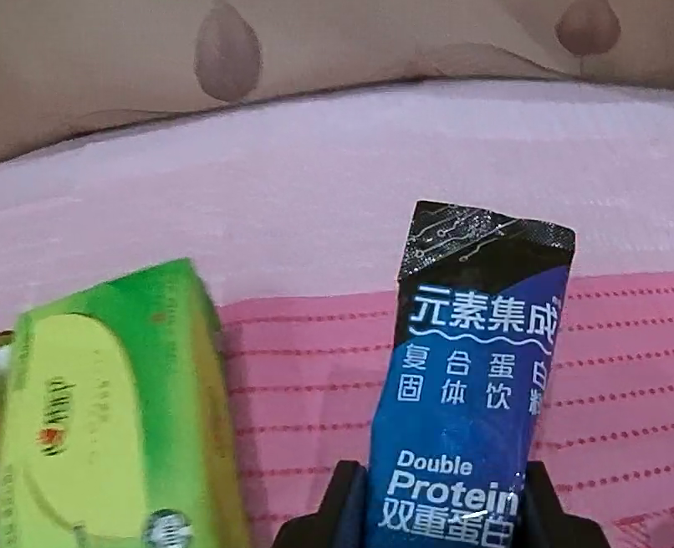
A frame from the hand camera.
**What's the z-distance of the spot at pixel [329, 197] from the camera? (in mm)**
321 millimetres or so.

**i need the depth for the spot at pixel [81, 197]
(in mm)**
Its depth is about 368 millimetres.

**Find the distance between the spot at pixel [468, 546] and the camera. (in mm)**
Maybe 93 millimetres.

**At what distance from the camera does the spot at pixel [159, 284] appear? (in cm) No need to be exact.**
Close to 20 centimetres.

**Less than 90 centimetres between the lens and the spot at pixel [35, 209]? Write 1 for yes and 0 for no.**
1

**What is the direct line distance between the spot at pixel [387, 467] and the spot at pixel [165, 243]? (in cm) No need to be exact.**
Estimated: 25 centimetres.

